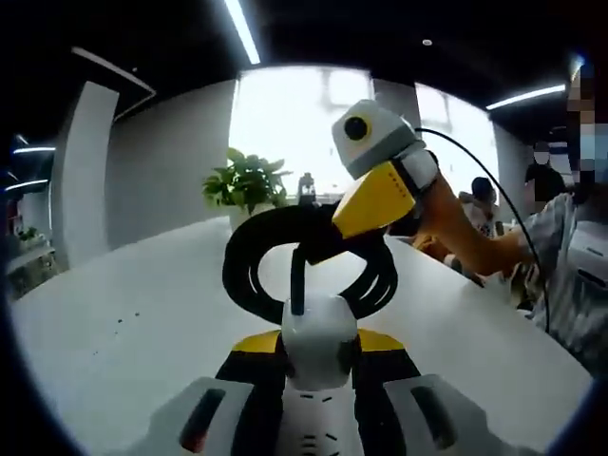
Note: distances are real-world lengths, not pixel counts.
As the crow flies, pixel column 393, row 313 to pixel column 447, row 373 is 4.9 inches.
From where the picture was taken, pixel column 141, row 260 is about 17.1 inches away.
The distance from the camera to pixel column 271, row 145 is 81.7 inches.
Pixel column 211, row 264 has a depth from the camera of 17.3 inches.
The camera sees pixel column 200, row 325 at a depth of 8.3 inches.
